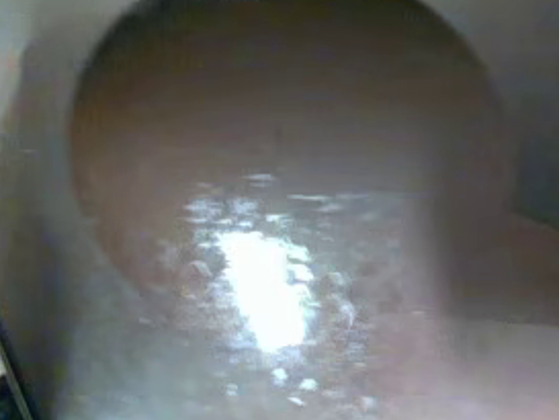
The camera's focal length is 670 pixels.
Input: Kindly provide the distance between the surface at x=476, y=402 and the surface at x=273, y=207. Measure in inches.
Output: 1.6
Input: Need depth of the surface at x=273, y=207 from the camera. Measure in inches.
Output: 3.0
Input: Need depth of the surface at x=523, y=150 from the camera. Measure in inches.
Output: 2.8
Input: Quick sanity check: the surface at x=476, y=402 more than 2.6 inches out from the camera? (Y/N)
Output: Y
